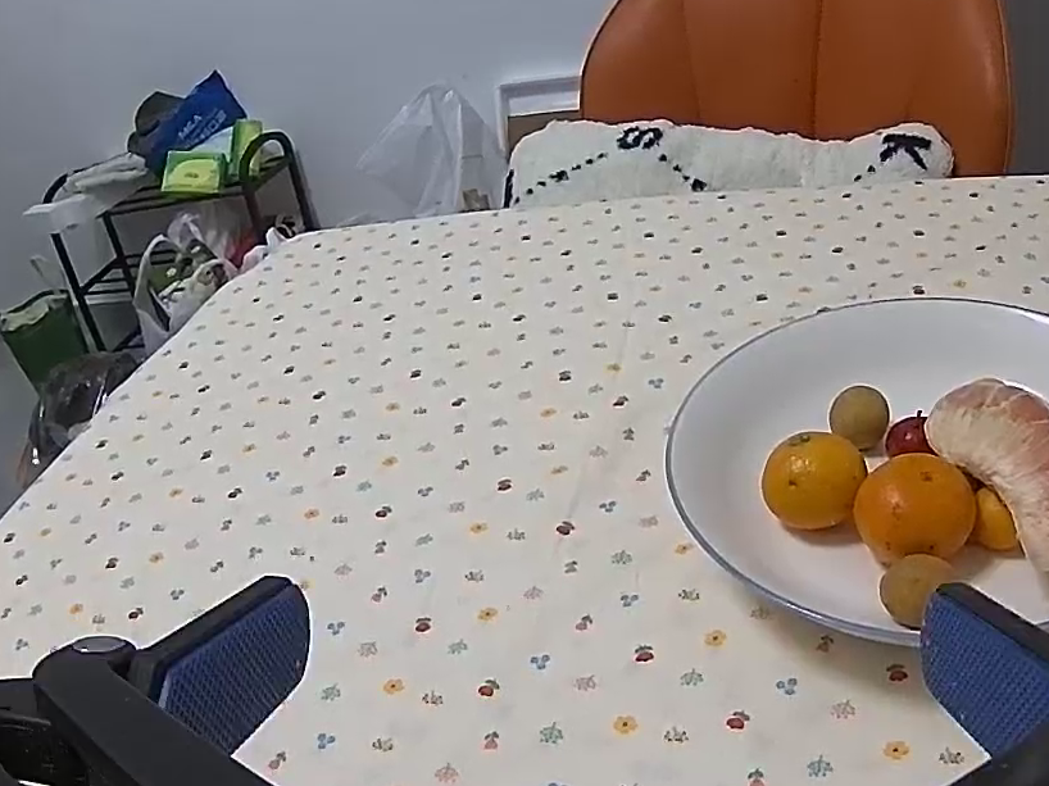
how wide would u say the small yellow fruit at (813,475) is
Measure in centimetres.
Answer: 3.6 centimetres
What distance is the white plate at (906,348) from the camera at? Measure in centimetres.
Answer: 42.4 centimetres
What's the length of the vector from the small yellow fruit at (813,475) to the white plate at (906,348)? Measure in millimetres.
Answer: 111 millimetres
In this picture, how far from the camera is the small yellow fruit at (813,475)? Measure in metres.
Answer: 0.344 metres
